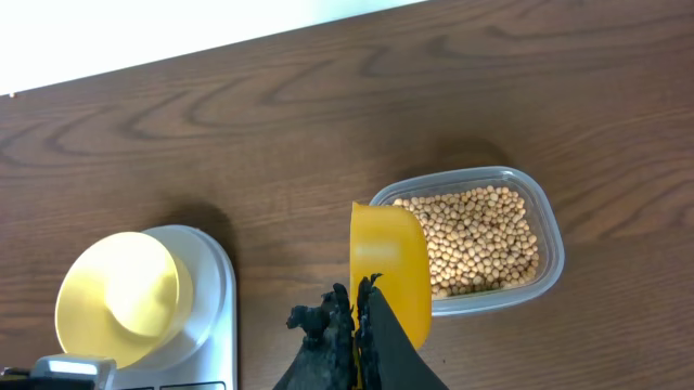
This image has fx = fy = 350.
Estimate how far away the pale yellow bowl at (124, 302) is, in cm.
33.4
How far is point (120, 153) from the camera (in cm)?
46.2
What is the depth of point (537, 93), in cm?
41.2
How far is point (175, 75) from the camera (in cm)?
49.3
